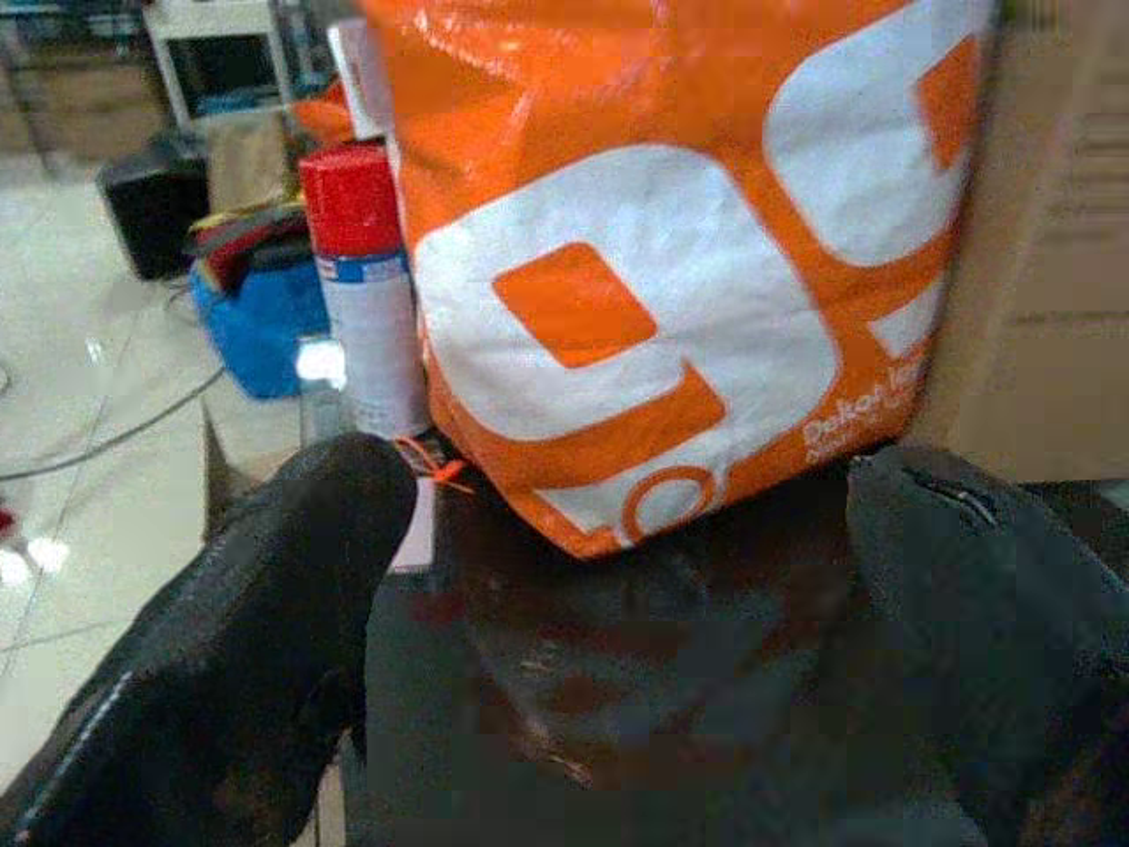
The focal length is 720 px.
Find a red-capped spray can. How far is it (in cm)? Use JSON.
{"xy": [346, 180], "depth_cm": 38.8}
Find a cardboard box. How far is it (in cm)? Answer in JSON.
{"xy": [1025, 397], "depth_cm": 40.2}
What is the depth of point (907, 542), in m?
0.09
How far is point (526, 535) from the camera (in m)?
0.42
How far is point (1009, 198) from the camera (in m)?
0.36
